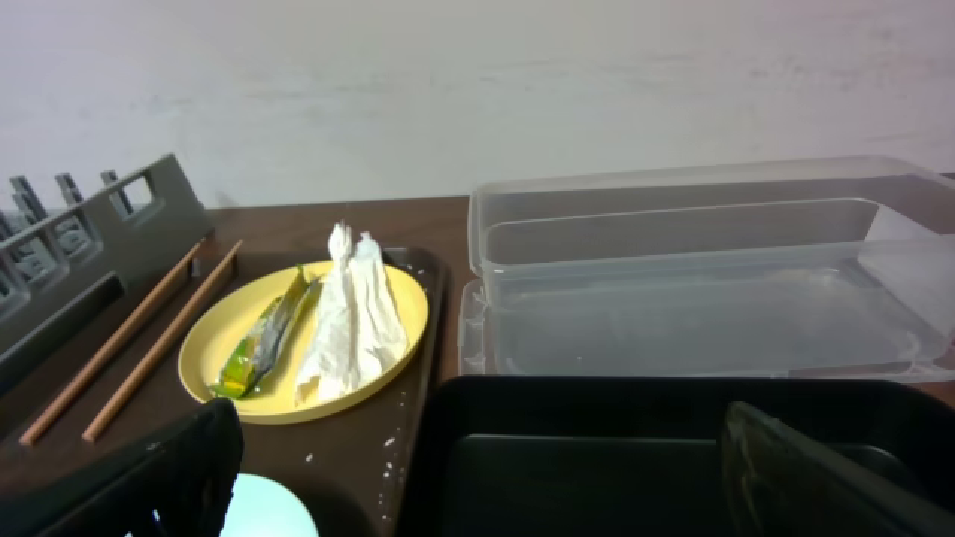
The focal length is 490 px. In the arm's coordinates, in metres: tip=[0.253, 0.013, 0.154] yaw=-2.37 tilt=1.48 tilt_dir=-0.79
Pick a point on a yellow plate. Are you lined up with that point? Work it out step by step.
Yellow plate: at (270, 409)
Where the gripper would land if it went straight down: below the picture
Gap right in the picture ≈ -0.153 m
Gap up in the picture ≈ 0.165 m
Picture right, in the arm's axes = (cos(yaw), sin(yaw)) = (cos(-2.37), sin(-2.37)) = (-0.717, -0.697)
Picture up, in the arm's axes = (-sin(yaw), cos(yaw)) = (0.697, -0.717)
Move = gap right × picture right + gap up × picture up = -0.153 × (-0.717, -0.697) + 0.165 × (0.697, -0.717) = (0.225, -0.012) m
Target = tip + move = (0.253, 0.013) + (0.225, -0.012) = (0.478, 0.001) m
Length of the move = √(0.225² + (-0.012)²) = 0.225 m
Lined up (within 0.02 m)? 0.225 ≥ 0.02, so no
